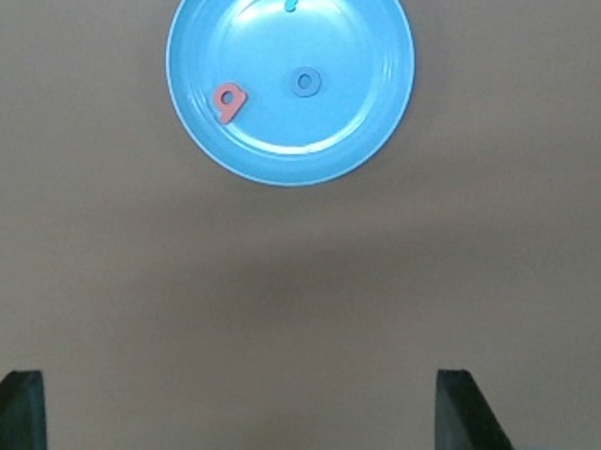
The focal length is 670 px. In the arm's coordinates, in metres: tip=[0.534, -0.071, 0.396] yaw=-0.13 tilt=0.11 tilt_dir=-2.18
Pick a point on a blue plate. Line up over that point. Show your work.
Blue plate: at (288, 57)
Spot straight below the gripper: (296, 121)
Gap right in the image ≈ -0.006 m
Gap up in the image ≈ 0.053 m
Image right, in the arm's axes = (cos(yaw), sin(yaw)) = (cos(-0.13), sin(-0.13)) = (0.992, -0.130)
Image up, in the arm's axes = (-sin(yaw), cos(yaw)) = (0.130, 0.992)
Move = gap right · image right + gap up · image up = -0.006 · (0.992, -0.130) + 0.053 · (0.130, 0.992) = (0.001, 0.053) m
Target = tip + move = (0.534, -0.071) + (0.001, 0.053) = (0.535, -0.018) m
Length of the move = √(0.001² + 0.053²) = 0.053 m
Lined up before moving (within 0.02 m)? 0.053 ≥ 0.02, so no
